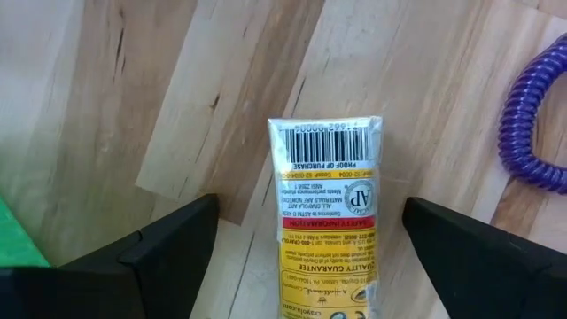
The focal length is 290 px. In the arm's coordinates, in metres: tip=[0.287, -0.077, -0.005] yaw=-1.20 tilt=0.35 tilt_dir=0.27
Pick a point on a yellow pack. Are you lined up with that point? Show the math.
Yellow pack: pixel (327, 221)
Spot straight below the gripper: (311, 211)
Offset right in the image ≈ 0.001 m
Offset up in the image ≈ 0.002 m
Image right, in the arm's axes = (cos(yaw), sin(yaw)) = (cos(-1.20), sin(-1.20)) = (0.362, -0.932)
Image up, in the arm's axes = (-sin(yaw), cos(yaw)) = (0.932, 0.362)
Move = offset right × image right + offset up × image up = 0.001 × (0.362, -0.932) + 0.002 × (0.932, 0.362) = (0.002, 0.000) m
Goal = tip + move = (0.287, -0.077) + (0.002, 0.000) = (0.289, -0.077) m
Distance to move = √(0.002² + 0.000²) = 0.002 m
Lined up (within 0.02 m)? 0.002 < 0.02, so yes
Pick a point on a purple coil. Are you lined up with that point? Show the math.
Purple coil: pixel (516, 124)
Spot straight below the gripper: (311, 211)
Offset right in the image ≈ 0.065 m
Offset up in the image ≈ 0.030 m
Image right, in the arm's axes = (cos(yaw), sin(yaw)) = (cos(-1.20), sin(-1.20)) = (0.362, -0.932)
Image up, in the arm's axes = (-sin(yaw), cos(yaw)) = (0.932, 0.362)
Move = offset right × image right + offset up × image up = 0.065 × (0.362, -0.932) + 0.030 × (0.932, 0.362) = (0.051, -0.050) m
Goal = tip + move = (0.287, -0.077) + (0.051, -0.050) = (0.338, -0.127) m
Distance to move = √(0.051² + (-0.050)²) = 0.071 m
Lined up (within 0.02 m)? 0.071 ≥ 0.02, so no
